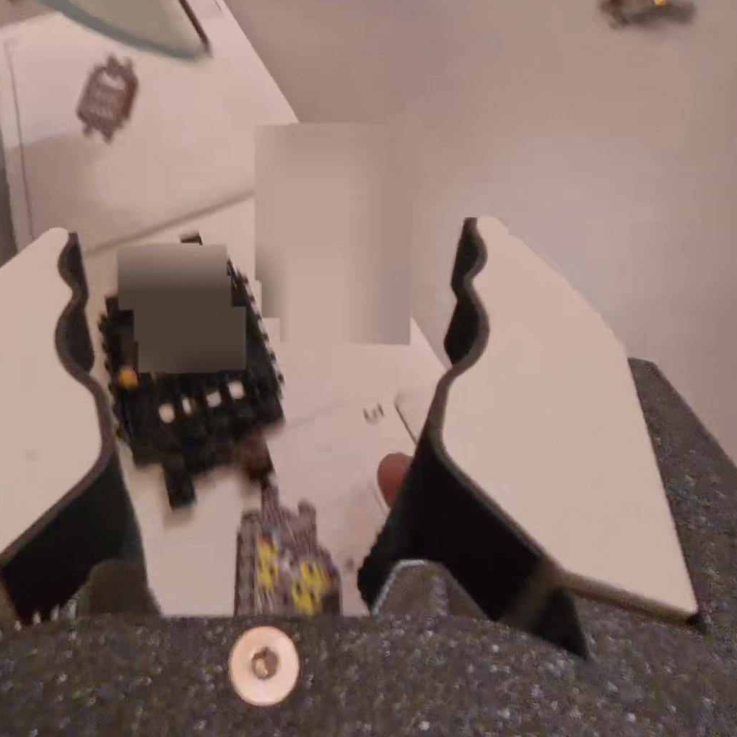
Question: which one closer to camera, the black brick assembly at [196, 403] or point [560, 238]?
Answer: The black brick assembly at [196, 403], I think.

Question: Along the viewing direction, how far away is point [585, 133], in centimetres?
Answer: It's roughly 25 centimetres from the lens.

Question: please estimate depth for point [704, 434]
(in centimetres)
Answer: Roughly 9 centimetres.

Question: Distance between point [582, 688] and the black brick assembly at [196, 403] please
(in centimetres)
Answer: That's roughly 15 centimetres.

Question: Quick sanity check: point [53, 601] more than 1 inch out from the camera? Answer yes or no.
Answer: yes

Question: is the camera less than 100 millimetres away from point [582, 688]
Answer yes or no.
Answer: yes

